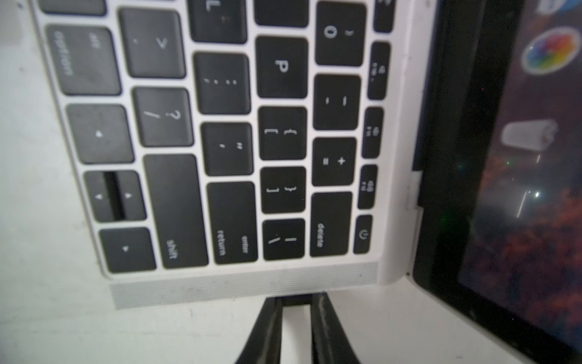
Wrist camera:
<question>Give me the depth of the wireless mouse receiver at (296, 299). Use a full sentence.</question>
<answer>The wireless mouse receiver at (296, 299) sits 8.5 cm from the camera.</answer>
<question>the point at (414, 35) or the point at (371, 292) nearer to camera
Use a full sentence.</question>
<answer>Of the point at (414, 35) and the point at (371, 292), the shallower in depth is the point at (414, 35).</answer>
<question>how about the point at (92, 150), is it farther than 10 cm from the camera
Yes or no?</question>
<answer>no</answer>
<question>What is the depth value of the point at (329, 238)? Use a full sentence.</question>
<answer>Measured from the camera, the point at (329, 238) is 8.0 cm away.</answer>
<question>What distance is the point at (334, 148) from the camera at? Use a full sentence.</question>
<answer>As far as I can tell, the point at (334, 148) is 7.1 cm from the camera.</answer>
